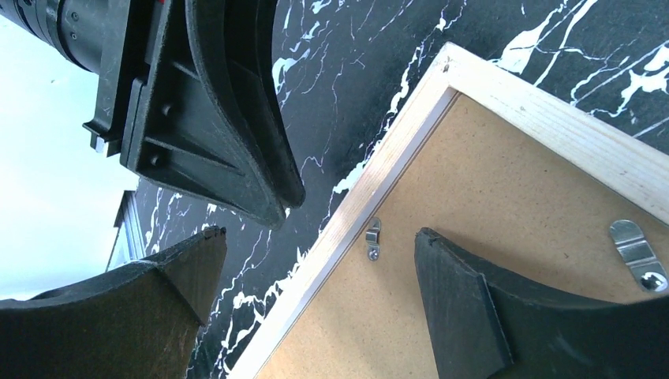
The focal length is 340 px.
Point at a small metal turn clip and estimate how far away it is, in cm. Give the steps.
Pixel: (372, 236)
Edge pixels: (371, 260), (373, 220)
Size in the image = sqrt((373 - 371)**2 + (260 - 220)**2) = 40 px
Physical size ~ 2.1 cm
Distance from the camera = focal length * physical size / size in the image = 340 * 2.1 / 40 = 17.9 cm
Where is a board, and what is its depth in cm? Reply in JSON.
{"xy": [513, 212], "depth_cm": 13.4}
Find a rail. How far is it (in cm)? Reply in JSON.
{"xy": [552, 127], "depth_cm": 11.6}
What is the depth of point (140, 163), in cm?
16.8
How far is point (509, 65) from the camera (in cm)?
14.8
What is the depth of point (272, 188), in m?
0.178
